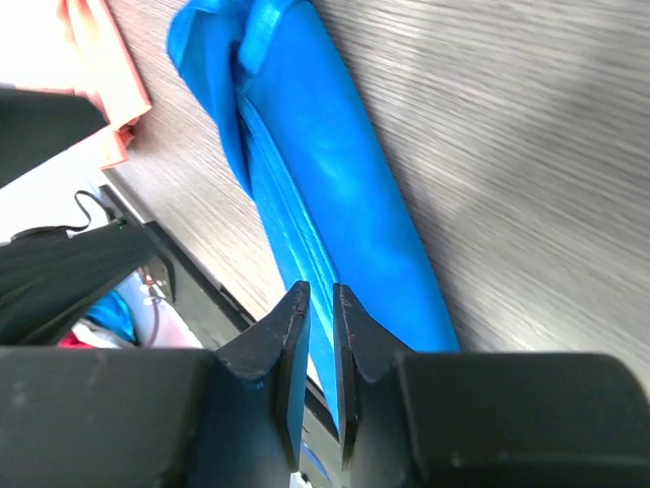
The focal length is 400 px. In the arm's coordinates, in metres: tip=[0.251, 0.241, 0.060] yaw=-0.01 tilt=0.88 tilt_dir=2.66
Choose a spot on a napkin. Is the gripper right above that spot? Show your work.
Napkin: pixel (325, 173)
Where the gripper would land: (374, 261)
Offset right in the image ≈ -0.028 m
Offset up in the image ≈ 0.032 m
Image right, in the arm's axes = (cos(yaw), sin(yaw)) = (cos(-0.01), sin(-0.01)) = (1.000, -0.010)
Image up, in the arm's axes = (-sin(yaw), cos(yaw)) = (0.010, 1.000)
Move = offset right · image right + offset up · image up = -0.028 · (1.000, -0.010) + 0.032 · (0.010, 1.000) = (-0.028, 0.032) m
New position = tip + move = (0.251, 0.241) + (-0.028, 0.032) = (0.223, 0.273) m
Distance to move = √((-0.028)² + 0.032²) = 0.043 m
Lined up (within 0.02 m)? 0.043 ≥ 0.02, so no
